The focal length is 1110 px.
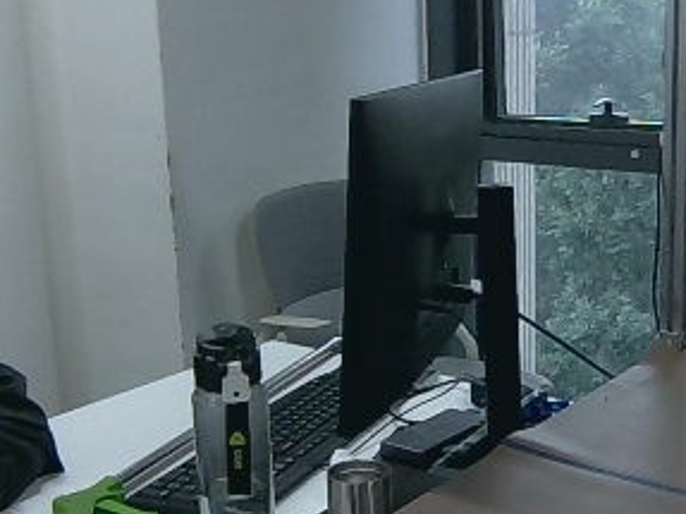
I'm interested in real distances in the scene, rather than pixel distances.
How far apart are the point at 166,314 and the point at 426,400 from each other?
1153 mm

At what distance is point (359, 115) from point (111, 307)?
1.723 metres

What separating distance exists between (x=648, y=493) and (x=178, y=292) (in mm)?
1635

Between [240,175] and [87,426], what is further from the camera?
[240,175]

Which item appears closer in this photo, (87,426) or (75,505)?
(75,505)

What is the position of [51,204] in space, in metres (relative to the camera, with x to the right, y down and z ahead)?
(-0.653, -0.118, 2.642)

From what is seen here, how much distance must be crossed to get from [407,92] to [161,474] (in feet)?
1.751

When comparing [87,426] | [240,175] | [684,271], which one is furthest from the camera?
[240,175]

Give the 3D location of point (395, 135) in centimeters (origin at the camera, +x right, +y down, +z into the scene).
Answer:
(5.1, -11.7, 107.3)

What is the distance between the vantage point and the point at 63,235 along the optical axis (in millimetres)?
2644

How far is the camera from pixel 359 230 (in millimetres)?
1004

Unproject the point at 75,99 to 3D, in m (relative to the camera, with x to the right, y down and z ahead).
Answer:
(-0.572, -0.341, 2.523)

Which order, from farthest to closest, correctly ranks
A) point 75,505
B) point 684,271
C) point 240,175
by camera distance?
1. point 240,175
2. point 684,271
3. point 75,505

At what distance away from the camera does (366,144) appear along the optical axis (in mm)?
1004

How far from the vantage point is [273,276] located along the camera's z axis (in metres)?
2.589

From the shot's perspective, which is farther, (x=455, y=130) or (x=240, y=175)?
(x=240, y=175)

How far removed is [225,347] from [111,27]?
1.541 meters

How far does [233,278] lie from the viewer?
2.577 metres

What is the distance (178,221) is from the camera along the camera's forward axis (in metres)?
2.442

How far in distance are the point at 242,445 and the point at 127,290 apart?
1.578 metres

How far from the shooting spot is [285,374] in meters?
1.609

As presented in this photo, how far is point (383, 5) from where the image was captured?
289.2cm

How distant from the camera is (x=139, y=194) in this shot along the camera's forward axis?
247.2 centimetres
